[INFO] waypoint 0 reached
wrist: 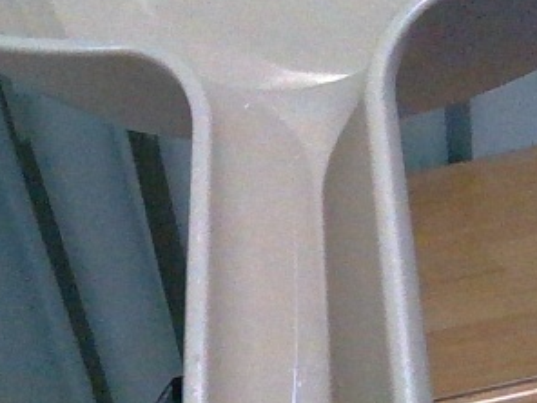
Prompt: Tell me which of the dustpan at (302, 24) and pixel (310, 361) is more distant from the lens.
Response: the dustpan at (302, 24)

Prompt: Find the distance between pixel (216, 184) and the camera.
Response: 3.8 inches

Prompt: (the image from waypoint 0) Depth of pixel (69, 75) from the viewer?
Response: 4.6 inches

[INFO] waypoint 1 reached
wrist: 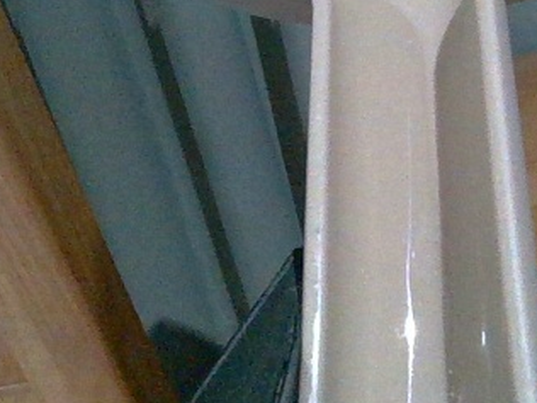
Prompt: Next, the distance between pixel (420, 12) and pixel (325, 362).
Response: 2.4 inches

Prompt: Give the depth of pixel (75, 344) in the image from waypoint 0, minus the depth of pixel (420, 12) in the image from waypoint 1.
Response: 30.4 inches

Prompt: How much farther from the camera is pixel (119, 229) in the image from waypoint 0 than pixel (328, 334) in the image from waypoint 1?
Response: 28.7 inches

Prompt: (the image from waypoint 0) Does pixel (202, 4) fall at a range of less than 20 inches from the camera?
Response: yes

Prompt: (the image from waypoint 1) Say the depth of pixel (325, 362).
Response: 3.1 inches

